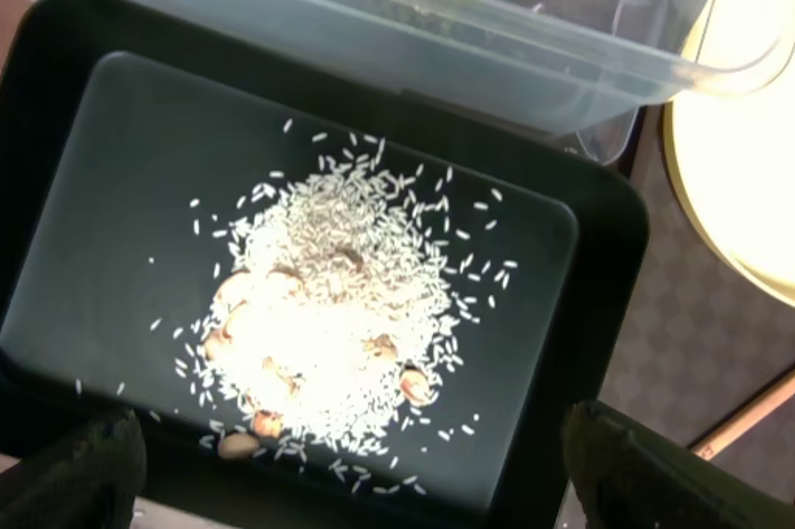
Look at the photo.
how much do we translate the arm in the plane at right angles to the fingers to target the black tray at (20,174)
I need it in metres. Count right and down as positive.
Answer: -0.144, -0.007
Measure the gap from the fingertips to the rice scraps at (333,314). I need it in metres.
Answer: 0.140
Tell me whether the jaws would still fall short of the black tray at (20,174) once pushed 0.2 m along their axis. Answer yes or no.
Answer: No.
